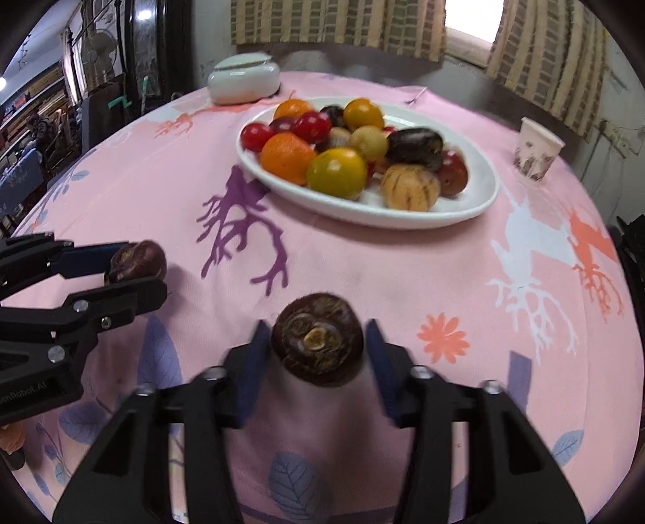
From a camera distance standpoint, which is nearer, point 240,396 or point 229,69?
point 240,396

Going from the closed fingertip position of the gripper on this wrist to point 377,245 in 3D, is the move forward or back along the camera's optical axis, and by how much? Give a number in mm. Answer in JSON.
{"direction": "forward", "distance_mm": 34}

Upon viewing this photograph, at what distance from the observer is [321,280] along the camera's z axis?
14.6 cm

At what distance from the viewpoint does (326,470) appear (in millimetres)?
84

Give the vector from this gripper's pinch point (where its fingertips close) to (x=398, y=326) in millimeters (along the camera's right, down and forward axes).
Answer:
(43, -1, 0)

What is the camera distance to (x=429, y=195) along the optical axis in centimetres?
14.6

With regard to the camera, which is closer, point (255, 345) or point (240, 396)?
point (240, 396)

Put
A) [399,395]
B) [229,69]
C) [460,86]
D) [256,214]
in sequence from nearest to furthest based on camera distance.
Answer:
[399,395]
[256,214]
[229,69]
[460,86]

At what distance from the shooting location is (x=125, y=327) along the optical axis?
12.0 centimetres

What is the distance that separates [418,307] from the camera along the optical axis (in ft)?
0.449

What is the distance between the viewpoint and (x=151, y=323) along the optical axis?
12.4 cm

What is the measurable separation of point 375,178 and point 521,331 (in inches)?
6.63

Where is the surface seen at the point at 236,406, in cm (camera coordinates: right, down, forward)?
(-2.7, 4.6, 6.7)

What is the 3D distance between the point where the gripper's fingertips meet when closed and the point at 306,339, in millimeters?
25

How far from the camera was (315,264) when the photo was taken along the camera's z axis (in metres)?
0.153

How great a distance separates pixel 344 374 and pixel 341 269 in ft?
0.218

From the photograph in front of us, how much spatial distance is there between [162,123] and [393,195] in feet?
1.337

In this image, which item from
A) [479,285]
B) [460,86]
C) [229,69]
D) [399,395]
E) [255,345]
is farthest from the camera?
[460,86]

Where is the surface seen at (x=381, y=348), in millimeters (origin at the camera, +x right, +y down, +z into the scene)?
(25, 34, 93)

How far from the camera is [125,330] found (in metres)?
0.118

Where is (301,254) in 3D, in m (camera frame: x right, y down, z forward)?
(-0.012, -0.006, 0.157)

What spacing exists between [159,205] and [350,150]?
0.170m

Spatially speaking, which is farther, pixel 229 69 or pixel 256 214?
pixel 229 69

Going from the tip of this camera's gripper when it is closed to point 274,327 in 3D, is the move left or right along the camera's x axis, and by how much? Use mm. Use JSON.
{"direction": "left", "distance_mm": 22}

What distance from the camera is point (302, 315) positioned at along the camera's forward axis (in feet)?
0.362

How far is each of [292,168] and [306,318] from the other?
10.7cm

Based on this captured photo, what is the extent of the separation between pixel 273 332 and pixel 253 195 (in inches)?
4.73
